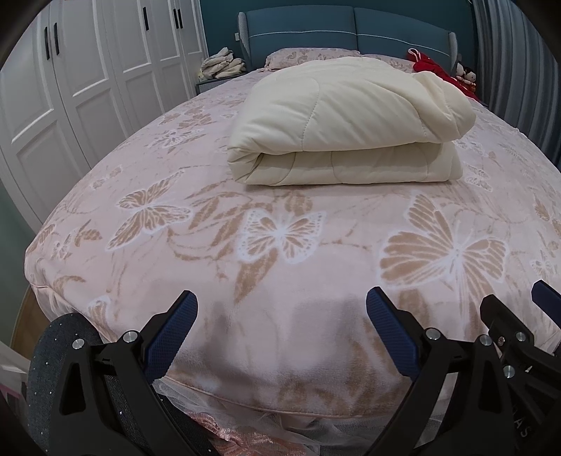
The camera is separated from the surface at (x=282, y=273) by 14 cm.
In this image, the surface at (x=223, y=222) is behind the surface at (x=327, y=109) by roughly 3 cm.
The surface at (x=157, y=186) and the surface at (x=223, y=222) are 13 cm apart.
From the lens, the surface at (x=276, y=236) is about 17 cm away.
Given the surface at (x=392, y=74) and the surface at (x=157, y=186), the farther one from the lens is the surface at (x=157, y=186).
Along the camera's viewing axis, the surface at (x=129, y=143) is 41 cm out.
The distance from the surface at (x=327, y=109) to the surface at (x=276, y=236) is 11 cm.
